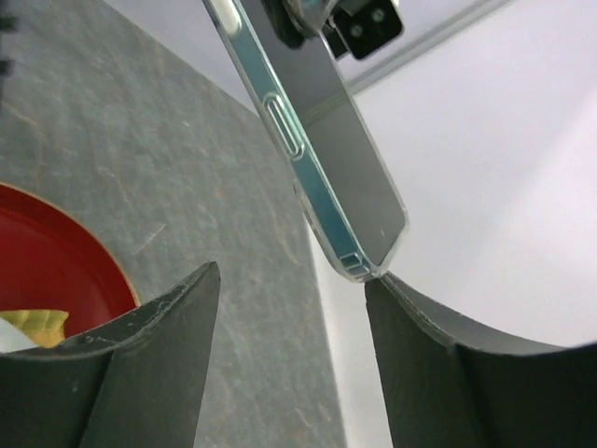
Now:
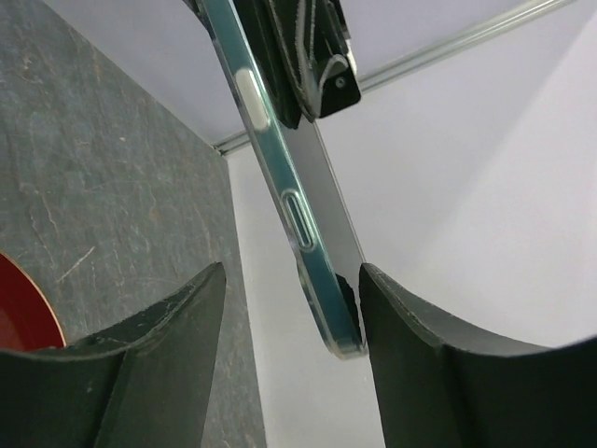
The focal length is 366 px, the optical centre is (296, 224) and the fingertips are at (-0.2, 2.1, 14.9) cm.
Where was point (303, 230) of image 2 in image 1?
[289, 137]
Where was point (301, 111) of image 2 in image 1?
[295, 26]
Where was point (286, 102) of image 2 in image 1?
[284, 21]
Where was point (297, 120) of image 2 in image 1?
[298, 40]
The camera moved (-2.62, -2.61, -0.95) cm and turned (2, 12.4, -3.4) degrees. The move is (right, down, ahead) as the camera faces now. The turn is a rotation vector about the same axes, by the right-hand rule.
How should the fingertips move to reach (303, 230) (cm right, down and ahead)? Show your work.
Same point in image 1: (289, 137)
Lens distortion: small
Without the rotation = (289, 137) rotated by (-2, -12.4, 3.4) degrees = (214, 146)
Parallax in x = 214 − 303 = -89 px
Pixels from centre = 214 − 296 = -82 px
Depth = (focal length × move right − pixels from centre × move ahead) ÷ parallax = (366 × (-2.62) − (-82) × (-0.95)) ÷ (-89) = (-958.92 − 77.9) ÷ (-89) = -1036.82 ÷ (-89) = 11.6 cm
Right of the camera = (x − centre x) × depth ÷ focal length = (303 − 296) × 11.6 ÷ 366 = 0.2 cm
Down from the camera = (y − centre y) × depth ÷ focal length = (230 − 224) × 11.6 ÷ 366 = 0.2 cm
Offset = (right, down, depth) − fingertips = (0.2, 0.2, 11.6) − (-0.2, 2.1, 14.9) = (0.4, -1.9, -3.3) cm
Would the fingertips close on that exact spot? no
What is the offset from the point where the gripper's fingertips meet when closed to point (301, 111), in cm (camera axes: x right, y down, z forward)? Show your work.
Same point in image 1: (295, 26)
Lens distortion: small
Without the rotation = (295, 26) rotated by (-2, -12.4, 3.4) degrees = (227, 36)
Parallax in y = 36 − 111 = -75 px
Pixels from centre = 36 − 224 = -188 px
Depth = (focal length × move down − pixels from centre × move ahead) ÷ parallax = (366 × (-2.61) − (-188) × (-0.95)) ÷ (-75) = (-955.26 − 178.6) ÷ (-75) = -1133.86 ÷ (-75) = 15.1 cm
Right of the camera = (x − centre x) × depth ÷ focal length = (301 − 296) × 15.1 ÷ 366 = 0.2 cm
Down from the camera = (y − centre y) × depth ÷ focal length = (111 − 224) × 15.1 ÷ 366 = -4.7 cm
Offset = (right, down, depth) − fingertips = (0.2, -4.7, 15.1) − (-0.2, 2.1, 14.9) = (0.4, -6.8, 0.2) cm
Would the fingertips close on that exact spot? no
